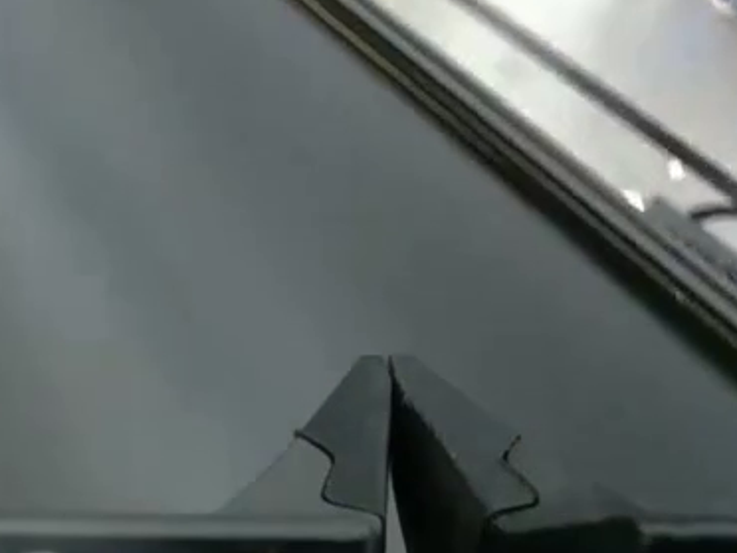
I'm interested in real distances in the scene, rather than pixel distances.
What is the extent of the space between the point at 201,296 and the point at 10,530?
0.283 metres

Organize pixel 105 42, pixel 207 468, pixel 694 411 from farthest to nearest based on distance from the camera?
pixel 105 42, pixel 694 411, pixel 207 468

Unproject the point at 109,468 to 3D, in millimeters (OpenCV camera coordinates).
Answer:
(-107, 79, 256)

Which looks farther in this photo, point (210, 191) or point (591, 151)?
point (591, 151)

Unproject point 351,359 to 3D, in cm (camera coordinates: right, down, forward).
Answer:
(-0.8, 3.9, 29.7)

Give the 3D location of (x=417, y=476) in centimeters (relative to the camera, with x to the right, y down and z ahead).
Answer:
(0.6, 2.6, 8.3)

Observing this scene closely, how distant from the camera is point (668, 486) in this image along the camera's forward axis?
278mm

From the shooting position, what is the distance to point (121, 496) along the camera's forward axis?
0.250 m

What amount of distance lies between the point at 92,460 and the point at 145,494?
28 millimetres

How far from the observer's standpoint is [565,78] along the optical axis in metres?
1.646

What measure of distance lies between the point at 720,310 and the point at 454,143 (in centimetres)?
16.6

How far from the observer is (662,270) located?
13.02 inches

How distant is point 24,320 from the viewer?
29.0cm

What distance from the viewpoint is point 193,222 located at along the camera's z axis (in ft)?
1.091

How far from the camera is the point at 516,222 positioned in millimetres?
355

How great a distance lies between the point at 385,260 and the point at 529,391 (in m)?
0.095

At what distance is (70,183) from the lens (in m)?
0.338

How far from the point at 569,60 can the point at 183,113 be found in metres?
1.493

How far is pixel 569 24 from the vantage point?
1711 mm

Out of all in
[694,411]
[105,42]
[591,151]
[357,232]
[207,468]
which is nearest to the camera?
[207,468]

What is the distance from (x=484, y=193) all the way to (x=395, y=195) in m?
0.051

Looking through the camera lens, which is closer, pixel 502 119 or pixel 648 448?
pixel 648 448
